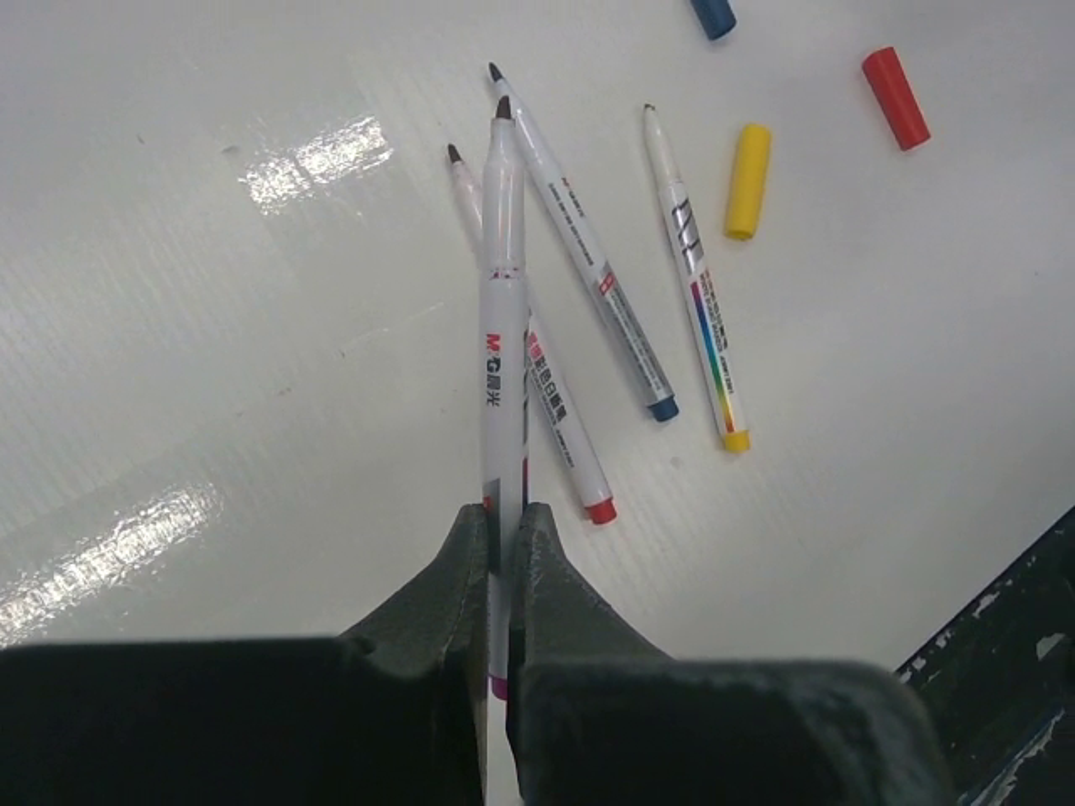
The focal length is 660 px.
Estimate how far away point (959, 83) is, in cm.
28.5
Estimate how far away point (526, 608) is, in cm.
8.8
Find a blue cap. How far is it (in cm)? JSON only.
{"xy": [714, 24], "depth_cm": 24.2}
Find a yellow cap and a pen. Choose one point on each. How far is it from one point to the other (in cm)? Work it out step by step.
Yellow cap: pixel (751, 155), depth: about 24.2 cm
Pen: pixel (561, 202), depth: about 22.0 cm
Difference across the image: about 7.6 cm
Depth difference = 24.2 - 22.0 = 2.2 cm
Straight-line distance = sqrt(difference across the image^2 + depth difference^2) = sqrt(7.6^2 + 2.2^2) = 7.9 cm
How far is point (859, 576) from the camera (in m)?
0.260
